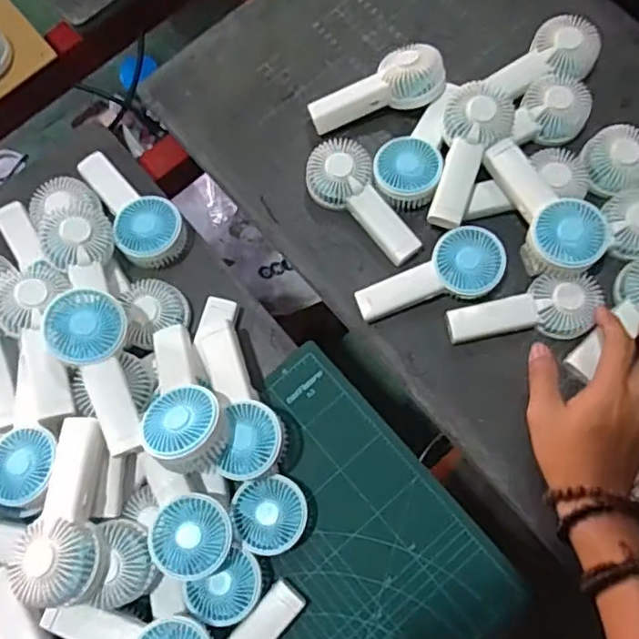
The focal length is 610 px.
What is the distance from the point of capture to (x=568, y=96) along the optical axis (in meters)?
0.595

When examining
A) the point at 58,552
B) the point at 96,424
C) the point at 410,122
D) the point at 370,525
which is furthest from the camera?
the point at 410,122

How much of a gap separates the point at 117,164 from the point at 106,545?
370 millimetres

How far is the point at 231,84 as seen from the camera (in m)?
0.648

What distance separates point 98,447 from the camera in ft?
1.612

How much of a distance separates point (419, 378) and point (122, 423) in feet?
0.883

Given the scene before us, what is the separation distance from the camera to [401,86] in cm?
60.9

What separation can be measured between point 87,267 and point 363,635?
0.406 meters

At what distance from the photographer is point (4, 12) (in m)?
0.683

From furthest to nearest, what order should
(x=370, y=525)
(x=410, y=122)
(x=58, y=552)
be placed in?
1. (x=410, y=122)
2. (x=370, y=525)
3. (x=58, y=552)

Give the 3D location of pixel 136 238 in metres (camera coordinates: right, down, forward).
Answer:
(-0.174, -0.077, 0.586)

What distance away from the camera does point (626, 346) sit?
0.483 meters

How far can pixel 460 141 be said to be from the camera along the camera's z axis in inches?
22.60

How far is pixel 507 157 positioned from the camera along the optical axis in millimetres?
568

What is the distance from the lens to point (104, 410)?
1.621ft

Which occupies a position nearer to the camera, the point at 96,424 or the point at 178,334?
the point at 96,424

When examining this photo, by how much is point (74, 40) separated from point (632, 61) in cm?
64.9

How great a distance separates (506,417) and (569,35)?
0.381 metres

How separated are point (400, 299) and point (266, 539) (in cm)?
24.3

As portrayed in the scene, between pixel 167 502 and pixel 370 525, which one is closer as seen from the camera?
pixel 167 502

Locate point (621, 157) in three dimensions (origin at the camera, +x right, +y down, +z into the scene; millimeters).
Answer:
(286, -153, 581)

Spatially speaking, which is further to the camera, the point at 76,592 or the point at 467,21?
the point at 467,21

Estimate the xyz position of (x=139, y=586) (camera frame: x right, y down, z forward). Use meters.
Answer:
(-0.144, 0.214, 0.492)
